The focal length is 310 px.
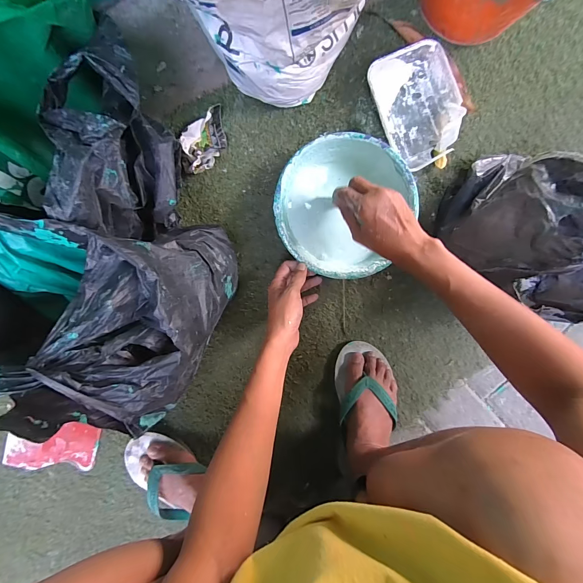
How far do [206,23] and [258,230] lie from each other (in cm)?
26.1

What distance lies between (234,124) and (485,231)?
0.399 meters

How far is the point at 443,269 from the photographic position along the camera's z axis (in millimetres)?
339

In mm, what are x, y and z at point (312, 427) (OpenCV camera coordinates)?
(37, 243, 547)

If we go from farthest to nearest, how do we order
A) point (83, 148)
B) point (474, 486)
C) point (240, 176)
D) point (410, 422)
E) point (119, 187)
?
point (410, 422), point (240, 176), point (119, 187), point (83, 148), point (474, 486)

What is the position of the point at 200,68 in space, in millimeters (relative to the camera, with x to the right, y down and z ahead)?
(-140, -342, 471)

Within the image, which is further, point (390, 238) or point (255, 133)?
point (255, 133)

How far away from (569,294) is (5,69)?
70.9cm

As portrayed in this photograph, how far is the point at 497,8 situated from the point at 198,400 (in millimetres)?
713

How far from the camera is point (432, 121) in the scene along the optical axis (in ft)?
1.598

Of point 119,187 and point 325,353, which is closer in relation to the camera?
point 119,187

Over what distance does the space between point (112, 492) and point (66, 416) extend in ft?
1.166

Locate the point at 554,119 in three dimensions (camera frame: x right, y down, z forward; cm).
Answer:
(43.6, -28.5, 50.9)

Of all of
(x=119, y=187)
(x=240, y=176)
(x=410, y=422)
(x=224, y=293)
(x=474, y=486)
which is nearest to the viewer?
(x=474, y=486)

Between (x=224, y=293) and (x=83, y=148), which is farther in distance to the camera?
(x=224, y=293)

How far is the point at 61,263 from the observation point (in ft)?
1.208

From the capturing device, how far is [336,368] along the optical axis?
0.525 m

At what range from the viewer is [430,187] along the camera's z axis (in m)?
0.499

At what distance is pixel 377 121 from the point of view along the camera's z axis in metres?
0.484

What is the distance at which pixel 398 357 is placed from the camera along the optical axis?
53.7cm

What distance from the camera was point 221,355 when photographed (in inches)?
20.27

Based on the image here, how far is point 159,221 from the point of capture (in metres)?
0.380

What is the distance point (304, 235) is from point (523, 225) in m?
0.279
